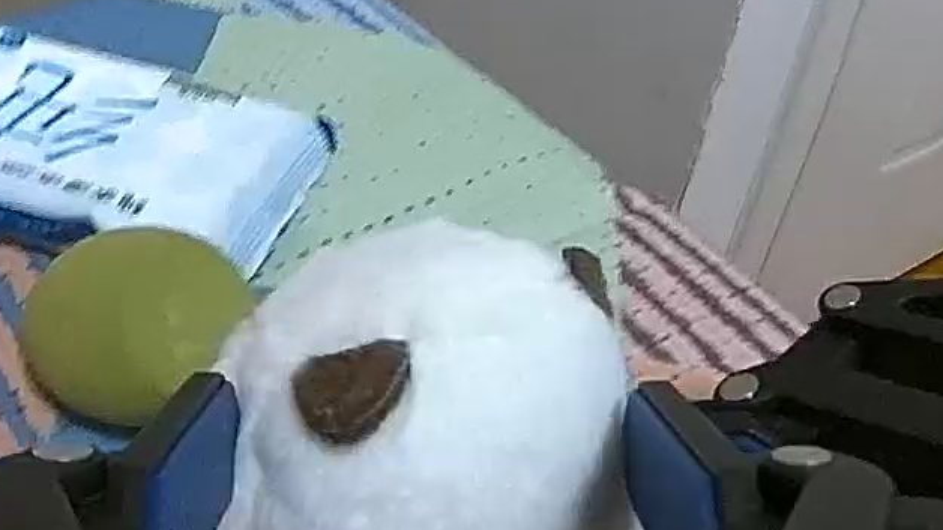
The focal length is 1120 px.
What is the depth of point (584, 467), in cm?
13.1
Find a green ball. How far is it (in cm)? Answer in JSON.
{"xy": [137, 325], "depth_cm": 20.5}
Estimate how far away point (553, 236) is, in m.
0.29
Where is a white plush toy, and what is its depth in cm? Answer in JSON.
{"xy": [427, 479], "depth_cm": 12.5}
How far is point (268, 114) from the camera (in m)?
0.29
